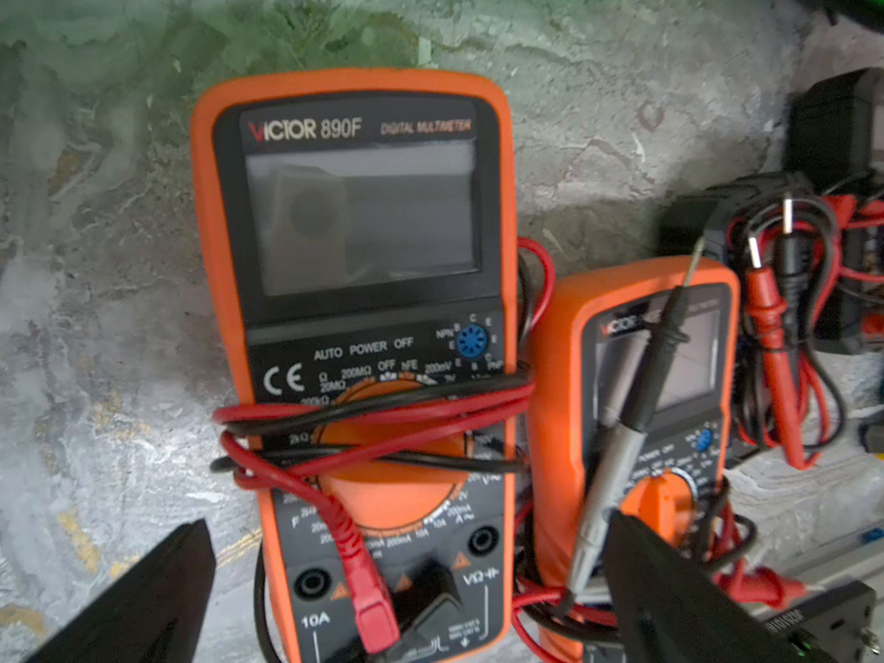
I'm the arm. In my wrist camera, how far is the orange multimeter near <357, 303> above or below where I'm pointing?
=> up by 3.9 cm
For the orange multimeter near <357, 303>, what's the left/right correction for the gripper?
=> left by 1.3 cm
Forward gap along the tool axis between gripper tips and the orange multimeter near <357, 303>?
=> approximately 3.2 cm
